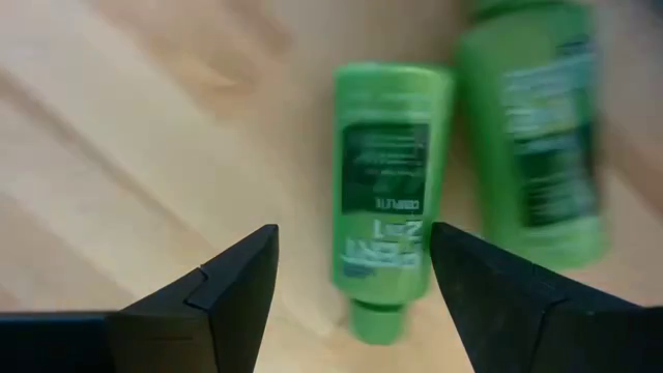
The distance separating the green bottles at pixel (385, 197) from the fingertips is 0.7 in.
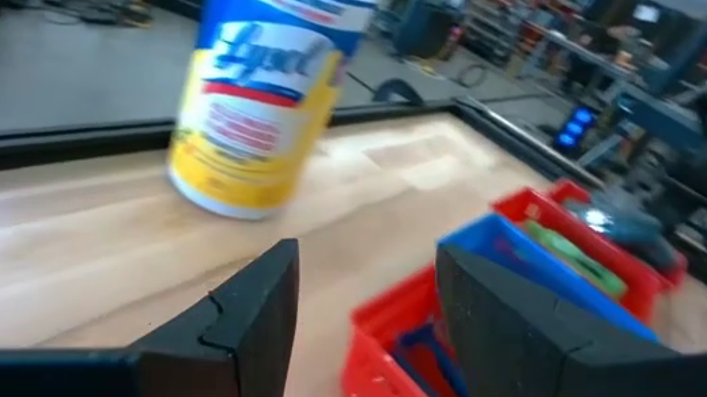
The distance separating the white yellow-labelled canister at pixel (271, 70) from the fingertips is 8.5 in.
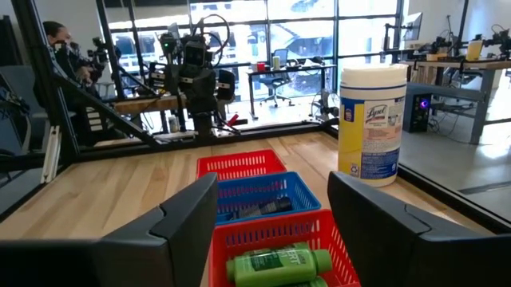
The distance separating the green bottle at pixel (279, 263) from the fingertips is 7.0 in.
